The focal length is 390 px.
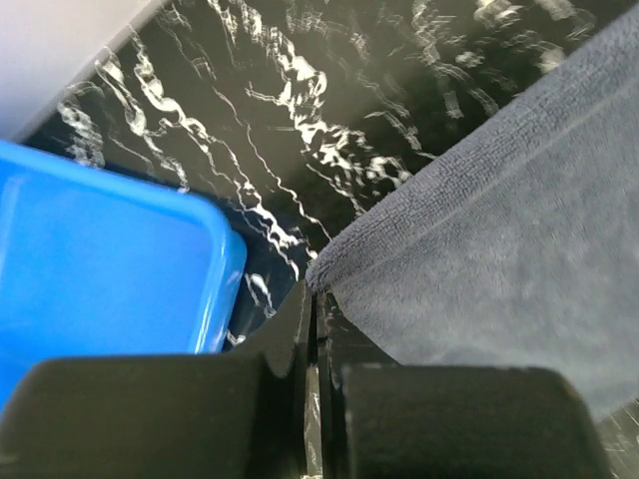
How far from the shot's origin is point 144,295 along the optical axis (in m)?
0.46

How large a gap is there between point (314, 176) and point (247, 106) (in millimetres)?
112

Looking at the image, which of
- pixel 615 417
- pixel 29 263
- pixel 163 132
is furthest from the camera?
pixel 29 263

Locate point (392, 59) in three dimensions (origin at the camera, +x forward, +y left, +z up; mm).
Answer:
(403, -75, 191)

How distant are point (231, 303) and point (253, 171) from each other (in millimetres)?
148

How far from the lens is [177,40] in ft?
1.48

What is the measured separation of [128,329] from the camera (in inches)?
18.24

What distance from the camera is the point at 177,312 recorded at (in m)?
0.45

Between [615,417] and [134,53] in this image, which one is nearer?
[615,417]

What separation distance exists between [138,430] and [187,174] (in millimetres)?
454

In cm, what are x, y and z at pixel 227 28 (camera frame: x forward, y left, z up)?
(43.9, 10.7, 24.4)

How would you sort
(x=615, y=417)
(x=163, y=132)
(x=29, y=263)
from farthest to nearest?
(x=29, y=263), (x=163, y=132), (x=615, y=417)

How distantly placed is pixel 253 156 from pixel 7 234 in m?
0.35

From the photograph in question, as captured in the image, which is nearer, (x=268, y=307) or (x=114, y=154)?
(x=268, y=307)

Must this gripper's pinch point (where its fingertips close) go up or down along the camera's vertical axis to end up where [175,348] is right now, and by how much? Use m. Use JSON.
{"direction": "down", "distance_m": 0.103}

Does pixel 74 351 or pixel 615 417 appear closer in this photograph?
pixel 615 417

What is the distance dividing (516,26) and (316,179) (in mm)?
248

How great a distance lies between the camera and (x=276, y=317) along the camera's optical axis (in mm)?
104

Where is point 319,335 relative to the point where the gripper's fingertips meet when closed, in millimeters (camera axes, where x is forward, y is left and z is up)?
(-55, -1, -3)

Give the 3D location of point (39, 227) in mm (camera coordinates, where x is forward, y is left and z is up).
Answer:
(489, 357, 21)

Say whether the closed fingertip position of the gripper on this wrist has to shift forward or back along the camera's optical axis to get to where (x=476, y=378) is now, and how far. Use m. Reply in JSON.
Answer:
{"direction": "back", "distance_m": 0.115}

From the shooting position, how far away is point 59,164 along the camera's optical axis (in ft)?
1.11

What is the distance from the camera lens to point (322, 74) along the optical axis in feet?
1.37

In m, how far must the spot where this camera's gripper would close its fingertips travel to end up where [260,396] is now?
0.11

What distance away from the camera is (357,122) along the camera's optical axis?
41.1cm

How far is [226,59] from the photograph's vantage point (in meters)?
0.44

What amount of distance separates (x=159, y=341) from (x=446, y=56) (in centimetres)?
44.5
